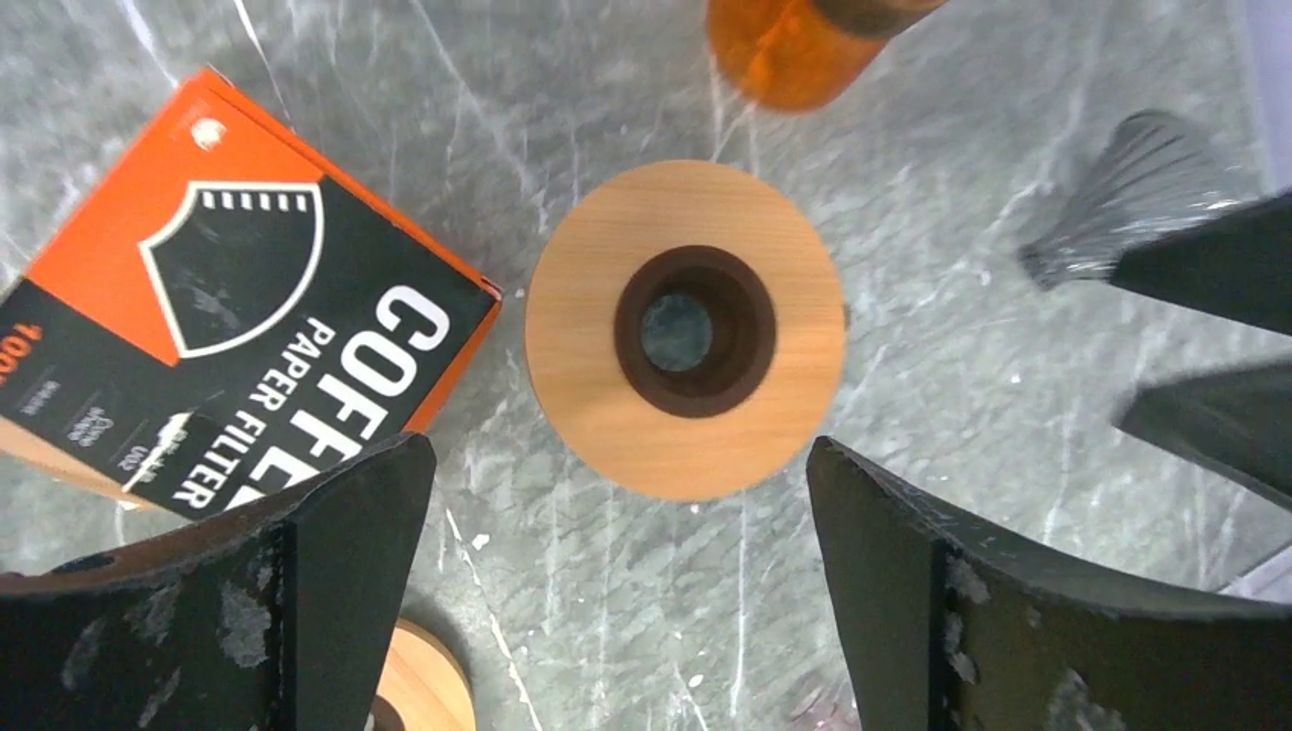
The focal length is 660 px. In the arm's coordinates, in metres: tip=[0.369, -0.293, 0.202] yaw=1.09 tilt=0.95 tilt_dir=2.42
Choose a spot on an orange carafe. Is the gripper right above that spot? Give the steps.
Orange carafe: at (796, 46)
Going straight down, the gripper lands at: (556, 427)
Gap right in the image ≈ 0.115 m
Gap up in the image ≈ 0.169 m
Image right, in the arm's axes = (cos(yaw), sin(yaw)) = (cos(1.09), sin(1.09)) = (0.462, 0.887)
Image up, in the arm's axes = (-sin(yaw), cos(yaw)) = (-0.887, 0.462)
Move = gap right × image right + gap up × image up = 0.115 × (0.462, 0.887) + 0.169 × (-0.887, 0.462) = (-0.097, 0.180) m
Goal = tip + move = (0.369, -0.293) + (-0.097, 0.180) = (0.272, -0.113) m
Length of the move = √((-0.097)² + 0.180²) = 0.204 m
Lined up (within 0.02 m)? 0.204 ≥ 0.02, so no
